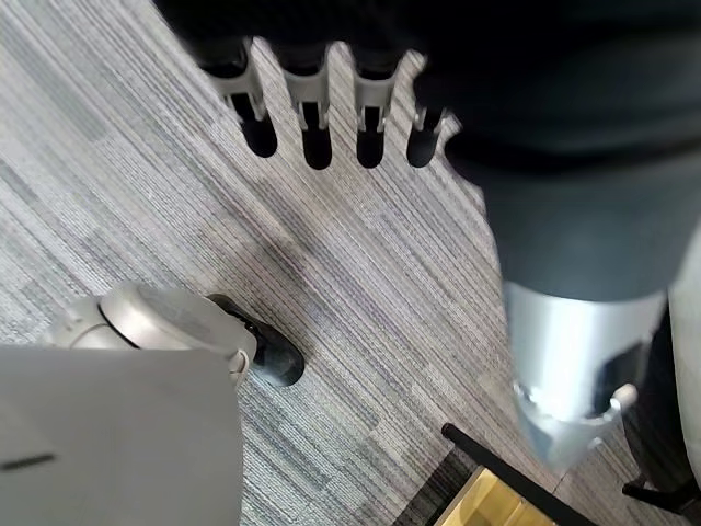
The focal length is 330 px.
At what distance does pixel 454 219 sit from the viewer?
24.01 inches

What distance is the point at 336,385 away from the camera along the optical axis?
57.1cm

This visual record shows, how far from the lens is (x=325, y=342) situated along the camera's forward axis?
568 millimetres

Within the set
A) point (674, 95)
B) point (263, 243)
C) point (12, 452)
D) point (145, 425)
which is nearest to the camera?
point (674, 95)

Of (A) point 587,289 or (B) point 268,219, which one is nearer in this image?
(A) point 587,289

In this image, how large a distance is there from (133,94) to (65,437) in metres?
0.582

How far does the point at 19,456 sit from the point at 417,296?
55.3cm

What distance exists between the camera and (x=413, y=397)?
0.596 meters

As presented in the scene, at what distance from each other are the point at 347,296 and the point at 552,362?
49.8cm

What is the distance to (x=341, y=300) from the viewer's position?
572 mm

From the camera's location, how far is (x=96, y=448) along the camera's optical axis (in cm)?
10.1

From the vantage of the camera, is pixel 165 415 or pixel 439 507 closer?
pixel 165 415

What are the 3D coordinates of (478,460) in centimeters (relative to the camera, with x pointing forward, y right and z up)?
(51.0, 18.8, -31.4)

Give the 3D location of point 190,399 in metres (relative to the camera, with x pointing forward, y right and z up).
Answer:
(0.148, -0.076, -0.063)

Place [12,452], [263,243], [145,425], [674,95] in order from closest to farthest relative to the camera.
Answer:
[674,95] < [12,452] < [145,425] < [263,243]

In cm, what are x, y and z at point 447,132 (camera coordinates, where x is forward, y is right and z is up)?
(57.6, 15.7, 22.6)

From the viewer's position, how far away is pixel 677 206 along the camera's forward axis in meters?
0.063

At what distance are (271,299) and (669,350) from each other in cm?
65.3

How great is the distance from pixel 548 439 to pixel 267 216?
49.7 cm

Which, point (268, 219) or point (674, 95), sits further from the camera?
point (268, 219)

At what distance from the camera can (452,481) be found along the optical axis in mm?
606

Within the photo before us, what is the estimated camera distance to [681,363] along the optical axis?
467 mm

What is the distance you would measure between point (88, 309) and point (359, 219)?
16.95 inches
